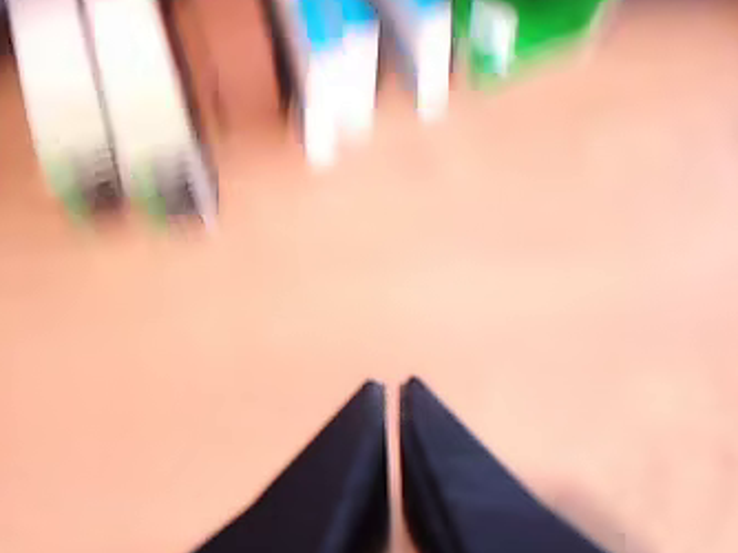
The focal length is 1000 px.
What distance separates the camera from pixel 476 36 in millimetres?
484

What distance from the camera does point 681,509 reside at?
373 millimetres

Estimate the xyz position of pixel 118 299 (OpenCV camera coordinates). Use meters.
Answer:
(-0.110, 0.010, 0.442)

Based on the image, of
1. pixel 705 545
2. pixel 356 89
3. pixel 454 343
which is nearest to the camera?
pixel 705 545

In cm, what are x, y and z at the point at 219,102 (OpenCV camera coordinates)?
(-7.0, -8.1, 46.1)

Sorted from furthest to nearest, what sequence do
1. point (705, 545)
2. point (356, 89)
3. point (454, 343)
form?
point (356, 89), point (454, 343), point (705, 545)

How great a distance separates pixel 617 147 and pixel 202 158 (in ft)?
0.63

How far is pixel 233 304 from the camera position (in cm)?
43.6

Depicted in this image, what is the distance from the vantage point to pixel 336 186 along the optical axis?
463 millimetres

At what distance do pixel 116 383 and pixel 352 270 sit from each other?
110 millimetres

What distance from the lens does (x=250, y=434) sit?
0.40 meters

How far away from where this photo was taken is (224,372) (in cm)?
41.9

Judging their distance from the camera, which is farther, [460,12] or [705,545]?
[460,12]

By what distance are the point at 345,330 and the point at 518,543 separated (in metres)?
0.34

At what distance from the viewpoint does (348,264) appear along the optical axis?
44.1 cm

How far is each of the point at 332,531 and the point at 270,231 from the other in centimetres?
36.6

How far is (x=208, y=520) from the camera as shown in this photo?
0.39 meters

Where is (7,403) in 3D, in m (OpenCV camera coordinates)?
(-0.149, 0.052, 0.420)

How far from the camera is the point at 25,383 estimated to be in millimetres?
425

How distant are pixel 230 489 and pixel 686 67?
0.29 m

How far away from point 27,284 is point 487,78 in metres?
0.24

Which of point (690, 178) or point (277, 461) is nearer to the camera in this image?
point (277, 461)

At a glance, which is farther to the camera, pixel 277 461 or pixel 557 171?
pixel 557 171
